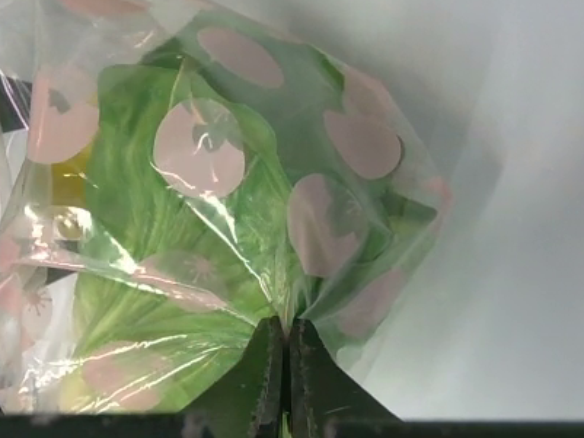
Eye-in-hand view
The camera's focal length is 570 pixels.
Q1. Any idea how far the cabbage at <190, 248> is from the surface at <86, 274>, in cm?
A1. I get 3.5 cm.

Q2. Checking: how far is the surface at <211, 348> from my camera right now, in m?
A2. 0.160 m.

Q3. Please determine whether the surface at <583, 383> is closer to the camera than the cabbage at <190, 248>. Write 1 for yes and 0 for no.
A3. 0

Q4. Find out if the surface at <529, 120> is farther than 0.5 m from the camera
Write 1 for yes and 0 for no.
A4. 0

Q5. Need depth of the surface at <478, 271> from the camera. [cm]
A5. That's 22.0 cm.

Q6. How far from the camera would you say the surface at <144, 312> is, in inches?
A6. It's about 6.6 in away.

